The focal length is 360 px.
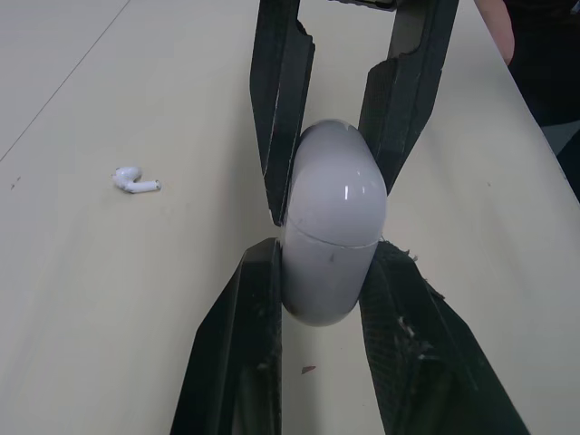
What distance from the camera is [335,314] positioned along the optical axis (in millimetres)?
80

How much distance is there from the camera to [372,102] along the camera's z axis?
0.097 metres

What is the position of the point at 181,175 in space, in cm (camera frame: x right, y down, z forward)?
(-7.2, -2.8, 23.3)

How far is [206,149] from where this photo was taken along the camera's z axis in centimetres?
24.8

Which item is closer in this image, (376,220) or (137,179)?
(376,220)

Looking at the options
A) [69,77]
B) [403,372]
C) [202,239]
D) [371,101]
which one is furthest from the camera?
[69,77]

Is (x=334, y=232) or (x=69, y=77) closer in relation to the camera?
(x=334, y=232)

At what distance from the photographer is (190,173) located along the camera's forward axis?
0.235m

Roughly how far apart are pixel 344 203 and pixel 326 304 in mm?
24

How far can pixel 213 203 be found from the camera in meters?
0.220

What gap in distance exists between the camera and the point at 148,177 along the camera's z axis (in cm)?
23.3

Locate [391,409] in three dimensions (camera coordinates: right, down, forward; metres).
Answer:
(0.020, 0.037, 0.068)

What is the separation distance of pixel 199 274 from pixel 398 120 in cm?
14.0

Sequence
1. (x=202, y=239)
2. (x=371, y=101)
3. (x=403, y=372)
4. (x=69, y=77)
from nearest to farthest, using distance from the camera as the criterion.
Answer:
(x=403, y=372)
(x=371, y=101)
(x=202, y=239)
(x=69, y=77)

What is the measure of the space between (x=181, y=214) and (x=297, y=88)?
0.483ft

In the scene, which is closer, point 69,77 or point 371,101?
point 371,101

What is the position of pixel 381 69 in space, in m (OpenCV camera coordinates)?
(0.025, -0.041, 0.097)

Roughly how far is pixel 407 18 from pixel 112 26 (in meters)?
0.386

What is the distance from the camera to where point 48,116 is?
282 mm

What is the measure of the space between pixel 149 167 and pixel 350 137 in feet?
0.631

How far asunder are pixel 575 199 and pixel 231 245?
0.727ft

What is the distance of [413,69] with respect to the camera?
88 mm

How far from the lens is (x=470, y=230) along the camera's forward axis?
20.5cm
